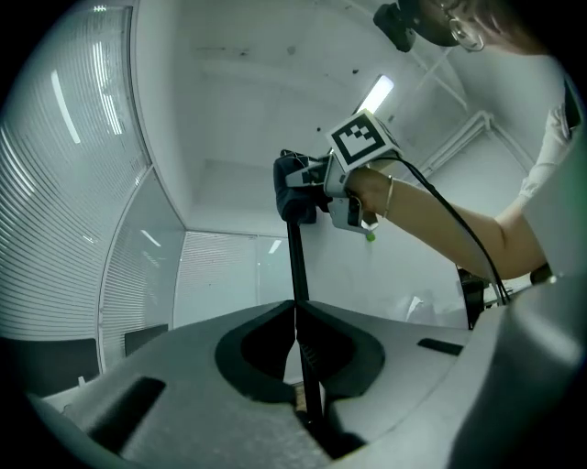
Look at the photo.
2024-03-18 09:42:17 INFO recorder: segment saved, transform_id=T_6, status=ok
For the point @ (297, 256) and point (255, 193), which is farther from the camera? point (255, 193)
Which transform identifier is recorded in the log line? T_6
Point (359, 146) and point (393, 309): which is further from the camera? point (393, 309)
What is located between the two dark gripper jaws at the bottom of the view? A long, thin black item.
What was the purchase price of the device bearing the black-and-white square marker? The photo does not show what the device cost.
Give the depth of point (193, 310) relative to the camera. I need it in metres. No need to be exact. 1.5
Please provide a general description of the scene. The view is a wide-angle, upward-looking image of a pale indoor room with ribbed or slatted panels on the left and a bright light overhead. A person on the right extends an arm with a marker-bearing device at the hand, near a dark object at the top of a black pole-like item. Dark gripper jaws are visible in the lower part of the image.
